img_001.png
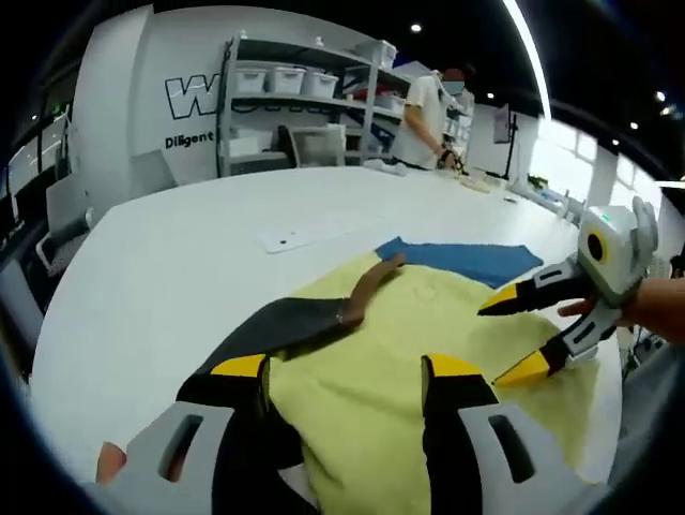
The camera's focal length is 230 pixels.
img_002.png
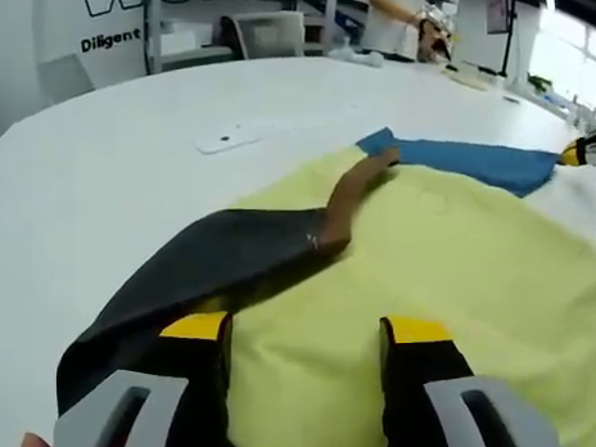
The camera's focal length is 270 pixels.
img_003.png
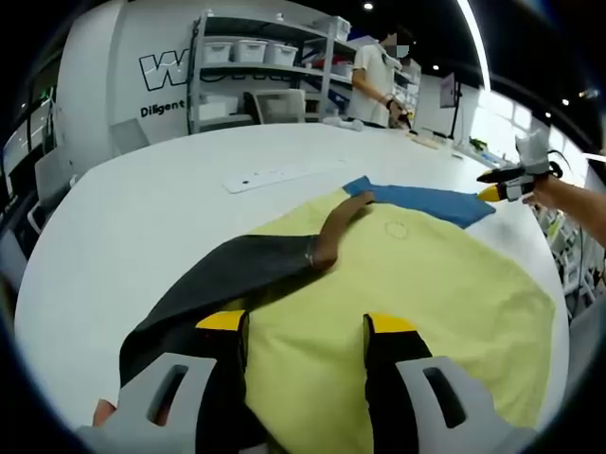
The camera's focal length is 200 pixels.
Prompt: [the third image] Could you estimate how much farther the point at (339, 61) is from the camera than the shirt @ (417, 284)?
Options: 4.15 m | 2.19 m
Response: 2.19 m

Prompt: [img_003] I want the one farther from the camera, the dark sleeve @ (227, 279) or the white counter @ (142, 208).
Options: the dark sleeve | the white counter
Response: the white counter

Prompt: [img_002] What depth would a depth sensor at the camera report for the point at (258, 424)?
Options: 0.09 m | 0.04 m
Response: 0.09 m

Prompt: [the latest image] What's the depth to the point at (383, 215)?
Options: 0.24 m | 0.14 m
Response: 0.24 m

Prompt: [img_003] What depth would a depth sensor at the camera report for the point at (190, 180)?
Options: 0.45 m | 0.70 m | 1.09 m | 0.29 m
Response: 0.29 m

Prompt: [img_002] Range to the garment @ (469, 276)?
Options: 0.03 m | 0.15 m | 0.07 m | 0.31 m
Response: 0.15 m

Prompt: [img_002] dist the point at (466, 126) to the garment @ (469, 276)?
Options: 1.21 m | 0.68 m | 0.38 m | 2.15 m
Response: 0.38 m

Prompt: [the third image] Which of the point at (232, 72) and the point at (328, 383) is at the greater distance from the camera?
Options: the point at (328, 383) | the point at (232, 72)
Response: the point at (232, 72)

